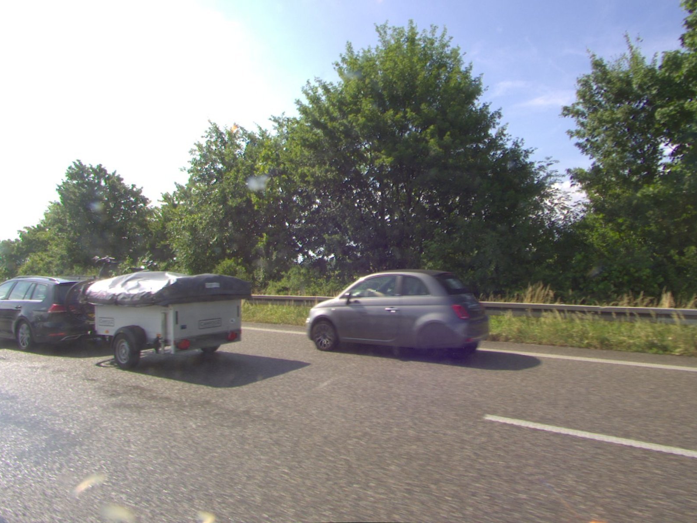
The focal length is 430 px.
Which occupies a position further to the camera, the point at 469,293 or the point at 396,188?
the point at 396,188

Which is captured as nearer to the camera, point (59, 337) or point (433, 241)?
point (59, 337)

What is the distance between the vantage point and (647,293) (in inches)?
410

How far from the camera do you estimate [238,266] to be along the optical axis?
20.0m

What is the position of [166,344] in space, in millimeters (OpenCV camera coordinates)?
(-2804, 1235, 6662)

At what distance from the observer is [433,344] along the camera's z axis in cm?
690

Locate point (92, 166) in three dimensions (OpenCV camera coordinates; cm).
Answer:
(-1744, -620, 2978)

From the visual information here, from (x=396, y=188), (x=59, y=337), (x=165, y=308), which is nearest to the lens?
(x=165, y=308)

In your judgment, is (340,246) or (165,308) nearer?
(165,308)

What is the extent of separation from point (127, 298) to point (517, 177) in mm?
12409

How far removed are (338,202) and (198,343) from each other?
451 inches

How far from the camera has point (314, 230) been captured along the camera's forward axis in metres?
18.1

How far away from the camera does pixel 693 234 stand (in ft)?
38.5

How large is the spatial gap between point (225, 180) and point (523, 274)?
573 inches

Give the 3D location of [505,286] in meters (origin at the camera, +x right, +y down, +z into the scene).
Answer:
(4.82, 0.76, 12.97)

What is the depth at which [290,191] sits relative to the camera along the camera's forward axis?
18.6 m

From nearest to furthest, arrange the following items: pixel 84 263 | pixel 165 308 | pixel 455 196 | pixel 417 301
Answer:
pixel 165 308 < pixel 417 301 < pixel 455 196 < pixel 84 263

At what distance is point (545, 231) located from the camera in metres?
13.6

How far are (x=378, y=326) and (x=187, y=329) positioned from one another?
3.10 meters

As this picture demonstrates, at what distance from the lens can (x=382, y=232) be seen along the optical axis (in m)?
16.2

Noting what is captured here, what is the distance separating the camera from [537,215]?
12134 mm

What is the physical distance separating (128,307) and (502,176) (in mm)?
11512

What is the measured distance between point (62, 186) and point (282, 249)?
19196mm
